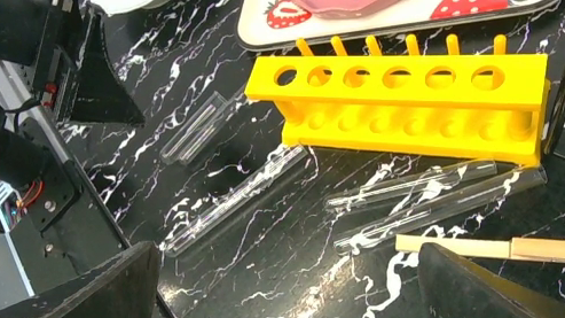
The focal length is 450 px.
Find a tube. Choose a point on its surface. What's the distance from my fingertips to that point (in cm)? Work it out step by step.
Where the fingertips would meet: pixel (286, 251), depth ~ 14.9 cm
Tube: pixel (495, 188), depth ~ 36.3 cm
Ahead = object depth - fingertip depth = 36.3 - 14.9 = 21.4 cm
Right of the fingertips ~ 16.7 cm
Down from the fingertips ~ -2.3 cm
Total distance = sqrt(ahead**2 + right**2 + down**2) = sqrt(21.4**2 + 16.7**2 + (-2.3)**2) = 27.2 cm
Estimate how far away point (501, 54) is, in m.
0.328
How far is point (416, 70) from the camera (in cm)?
32.9
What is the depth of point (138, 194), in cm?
52.2
